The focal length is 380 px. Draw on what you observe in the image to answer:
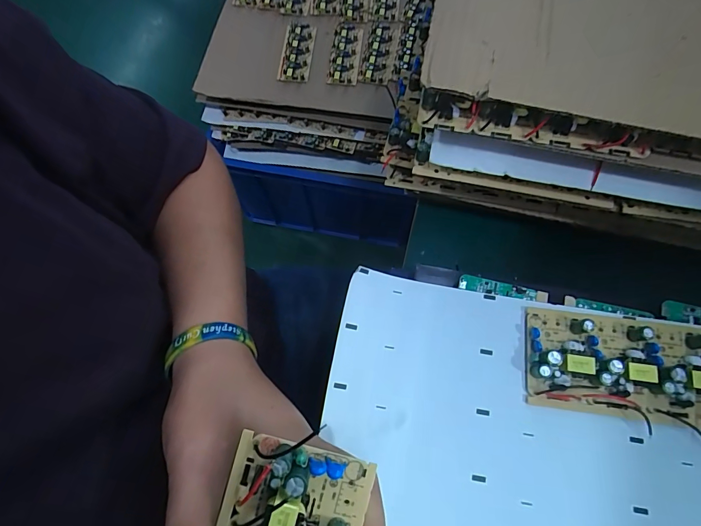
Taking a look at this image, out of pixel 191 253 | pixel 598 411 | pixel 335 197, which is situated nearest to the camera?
pixel 598 411

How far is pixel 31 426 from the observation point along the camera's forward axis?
179 mm

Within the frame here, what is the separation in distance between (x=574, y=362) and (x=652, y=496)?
0.275 feet

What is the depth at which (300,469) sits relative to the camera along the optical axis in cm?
15.6

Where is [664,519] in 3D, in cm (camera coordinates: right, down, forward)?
(17.6, 14.3, 21.5)

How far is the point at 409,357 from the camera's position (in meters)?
0.248

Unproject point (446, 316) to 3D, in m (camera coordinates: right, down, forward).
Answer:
(0.064, 0.035, 0.256)

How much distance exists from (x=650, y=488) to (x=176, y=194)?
0.373m

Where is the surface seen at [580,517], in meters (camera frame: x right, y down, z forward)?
(0.130, 0.144, 0.217)

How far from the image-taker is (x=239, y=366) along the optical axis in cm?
21.1

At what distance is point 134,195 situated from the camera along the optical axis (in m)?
0.273

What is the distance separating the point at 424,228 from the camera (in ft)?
1.319

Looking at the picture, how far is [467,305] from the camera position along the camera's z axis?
25.7cm

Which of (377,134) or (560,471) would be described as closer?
(560,471)

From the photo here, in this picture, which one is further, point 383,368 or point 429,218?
point 429,218

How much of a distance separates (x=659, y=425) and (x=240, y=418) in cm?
24.1

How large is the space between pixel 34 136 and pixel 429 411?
0.263 metres

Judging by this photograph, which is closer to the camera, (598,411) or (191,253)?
(598,411)

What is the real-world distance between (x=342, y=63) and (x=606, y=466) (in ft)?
2.513

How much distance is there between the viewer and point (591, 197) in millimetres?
262

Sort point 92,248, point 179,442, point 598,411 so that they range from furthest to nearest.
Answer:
point 598,411 > point 92,248 > point 179,442

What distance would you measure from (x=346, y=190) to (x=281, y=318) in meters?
0.468

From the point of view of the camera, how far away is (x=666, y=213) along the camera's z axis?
25.7cm
